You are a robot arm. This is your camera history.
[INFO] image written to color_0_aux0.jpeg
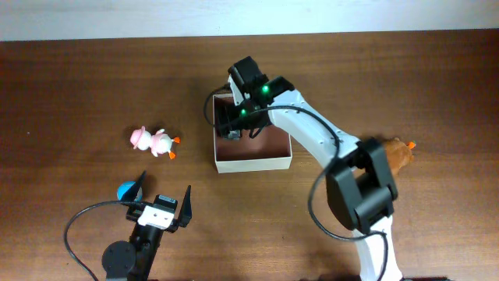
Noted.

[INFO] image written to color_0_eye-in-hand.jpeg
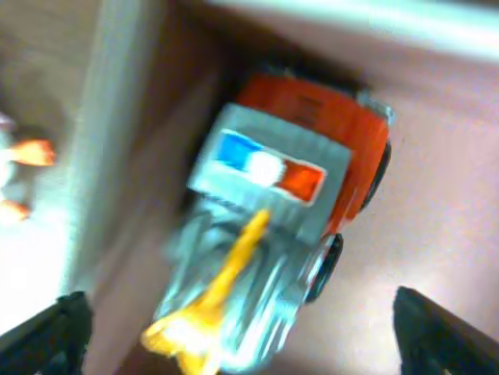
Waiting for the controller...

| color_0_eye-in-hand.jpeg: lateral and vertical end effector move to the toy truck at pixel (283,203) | 1 in right; 1 in up |
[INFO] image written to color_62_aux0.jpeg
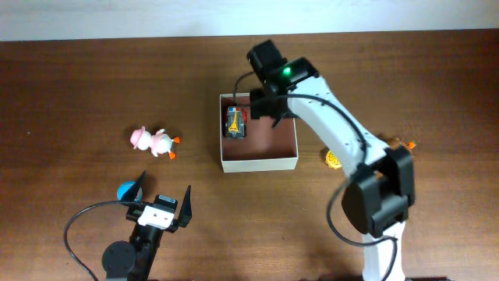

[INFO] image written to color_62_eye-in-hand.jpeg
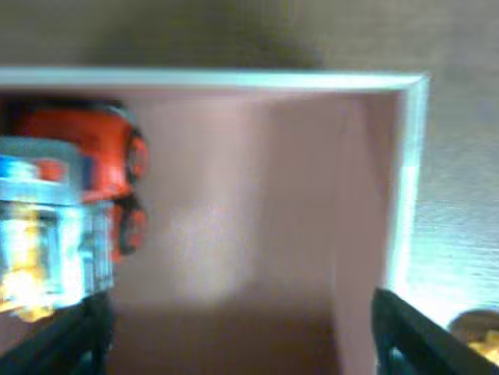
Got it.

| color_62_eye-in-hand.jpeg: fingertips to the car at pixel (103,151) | 5 in |
